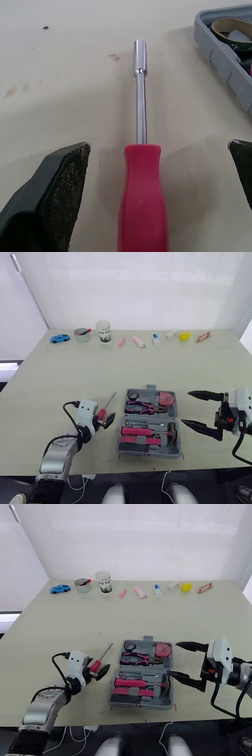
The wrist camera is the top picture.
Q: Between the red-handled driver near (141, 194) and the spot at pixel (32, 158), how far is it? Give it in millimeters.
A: Approximately 66 millimeters
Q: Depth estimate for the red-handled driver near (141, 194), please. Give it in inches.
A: Approximately 3.4 inches
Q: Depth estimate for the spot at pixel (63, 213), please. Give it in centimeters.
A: Approximately 7.1 centimeters
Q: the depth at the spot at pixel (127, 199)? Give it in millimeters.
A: Approximately 86 millimeters
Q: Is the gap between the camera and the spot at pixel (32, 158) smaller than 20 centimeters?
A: Yes
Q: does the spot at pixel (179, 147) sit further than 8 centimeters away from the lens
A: Yes
